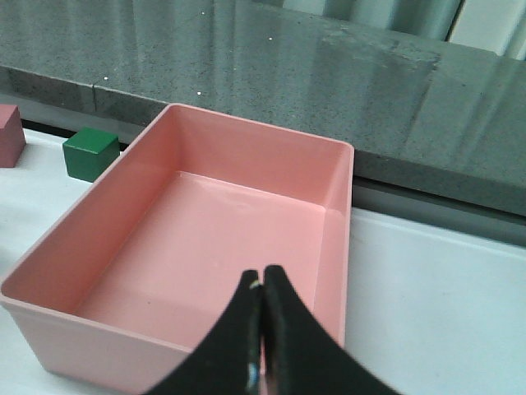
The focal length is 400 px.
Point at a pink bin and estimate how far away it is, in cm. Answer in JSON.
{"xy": [214, 195], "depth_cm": 53.2}
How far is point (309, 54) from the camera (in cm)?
76.8
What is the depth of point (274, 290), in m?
0.097
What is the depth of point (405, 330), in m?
0.417
